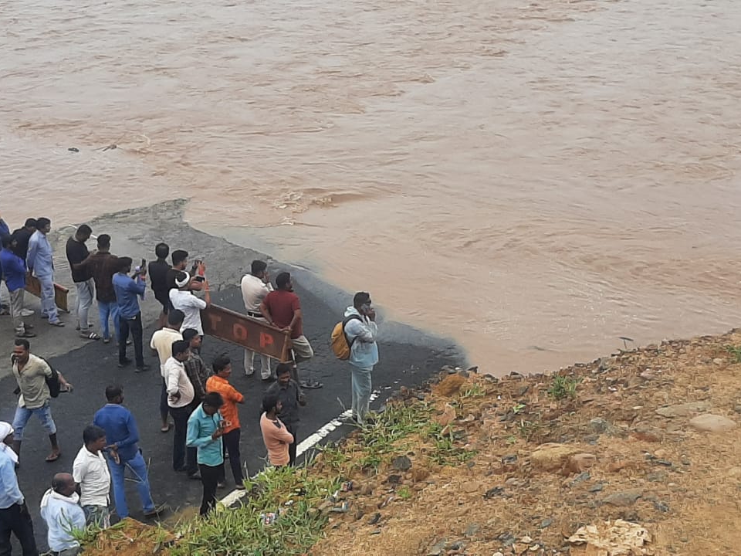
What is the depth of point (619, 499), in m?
6.85
